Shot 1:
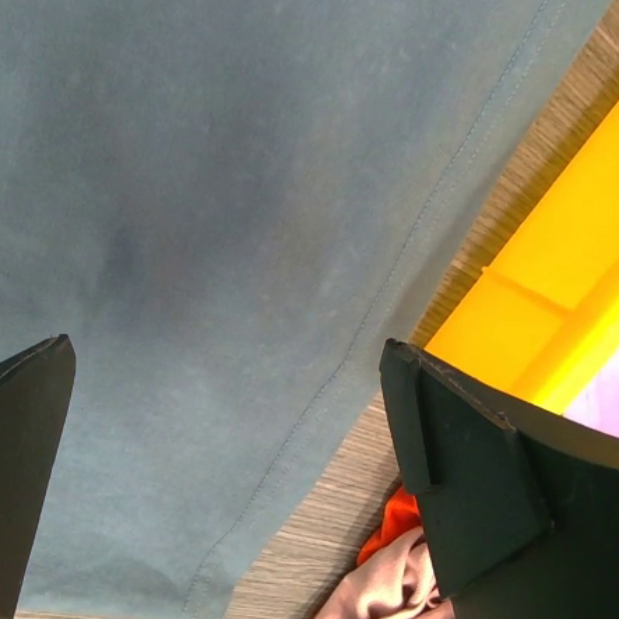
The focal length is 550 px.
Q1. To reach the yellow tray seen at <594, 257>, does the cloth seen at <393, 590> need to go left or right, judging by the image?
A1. right

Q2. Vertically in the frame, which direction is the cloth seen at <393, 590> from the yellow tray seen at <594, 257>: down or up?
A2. down

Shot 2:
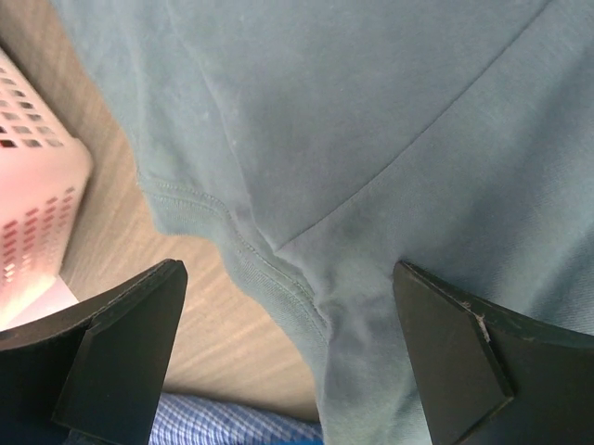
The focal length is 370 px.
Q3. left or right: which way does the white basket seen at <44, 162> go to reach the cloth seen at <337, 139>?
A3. right

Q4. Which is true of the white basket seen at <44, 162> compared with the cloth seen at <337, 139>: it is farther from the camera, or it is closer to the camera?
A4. farther

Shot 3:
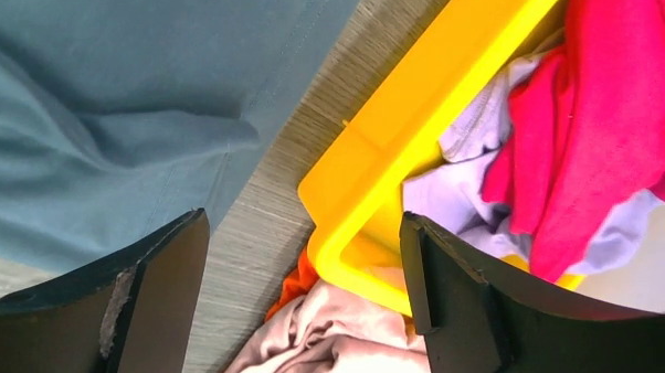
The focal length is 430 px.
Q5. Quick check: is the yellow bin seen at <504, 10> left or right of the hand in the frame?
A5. right

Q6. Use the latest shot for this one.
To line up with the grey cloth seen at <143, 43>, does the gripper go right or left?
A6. left

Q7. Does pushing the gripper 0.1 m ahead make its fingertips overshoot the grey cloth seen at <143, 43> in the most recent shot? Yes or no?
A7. yes

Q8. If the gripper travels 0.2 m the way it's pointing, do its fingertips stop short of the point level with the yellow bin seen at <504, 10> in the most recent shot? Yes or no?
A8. no

